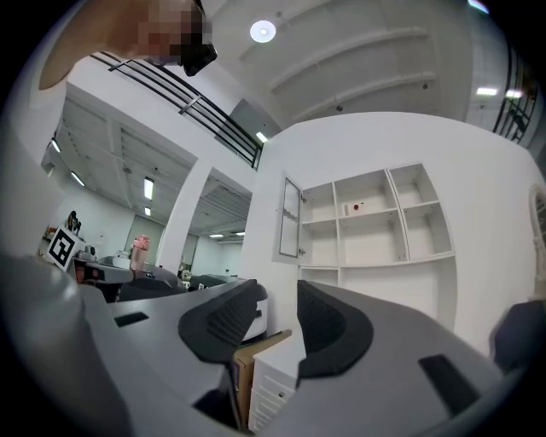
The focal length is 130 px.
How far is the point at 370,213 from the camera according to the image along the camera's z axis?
704 millimetres

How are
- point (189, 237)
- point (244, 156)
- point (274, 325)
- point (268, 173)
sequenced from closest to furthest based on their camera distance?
point (274, 325) < point (268, 173) < point (244, 156) < point (189, 237)

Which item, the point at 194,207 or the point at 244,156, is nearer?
the point at 194,207

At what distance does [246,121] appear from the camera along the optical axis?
13.923 feet

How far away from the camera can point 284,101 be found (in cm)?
364.7

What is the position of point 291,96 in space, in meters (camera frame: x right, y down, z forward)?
(0.585, -4.095, 3.450)

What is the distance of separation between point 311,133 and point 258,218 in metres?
1.533

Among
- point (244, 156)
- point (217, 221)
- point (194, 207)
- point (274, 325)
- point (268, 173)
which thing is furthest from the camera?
point (217, 221)

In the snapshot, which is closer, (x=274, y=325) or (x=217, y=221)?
(x=274, y=325)

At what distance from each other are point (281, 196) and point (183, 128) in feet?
5.431

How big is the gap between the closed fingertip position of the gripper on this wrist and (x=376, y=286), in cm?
102.1

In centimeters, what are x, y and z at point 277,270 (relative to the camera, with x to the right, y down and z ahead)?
(3.6, 54.8, 126.6)

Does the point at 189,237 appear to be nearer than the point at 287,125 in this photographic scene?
No

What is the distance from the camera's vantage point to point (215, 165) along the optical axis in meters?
1.631

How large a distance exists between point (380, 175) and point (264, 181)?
1591 millimetres

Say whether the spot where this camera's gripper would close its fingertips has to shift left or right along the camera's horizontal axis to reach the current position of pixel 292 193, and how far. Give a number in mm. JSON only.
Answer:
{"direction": "right", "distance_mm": 144}

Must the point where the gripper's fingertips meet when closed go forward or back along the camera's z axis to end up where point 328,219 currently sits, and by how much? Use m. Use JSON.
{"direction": "forward", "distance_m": 0.752}

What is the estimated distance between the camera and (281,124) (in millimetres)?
3531

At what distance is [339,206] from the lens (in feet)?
3.177

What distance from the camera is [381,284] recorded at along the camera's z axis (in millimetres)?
675

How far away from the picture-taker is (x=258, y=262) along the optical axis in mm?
1480

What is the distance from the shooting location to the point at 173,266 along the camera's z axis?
1.064 meters

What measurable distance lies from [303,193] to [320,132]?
1.236 metres

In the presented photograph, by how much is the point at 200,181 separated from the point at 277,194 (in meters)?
1.007

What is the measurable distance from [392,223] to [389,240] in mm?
128

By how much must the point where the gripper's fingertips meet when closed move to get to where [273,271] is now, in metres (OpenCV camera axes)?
(-0.001, 0.525, 1.183)

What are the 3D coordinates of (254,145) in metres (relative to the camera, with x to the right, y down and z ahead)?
(-0.431, -1.571, 2.621)
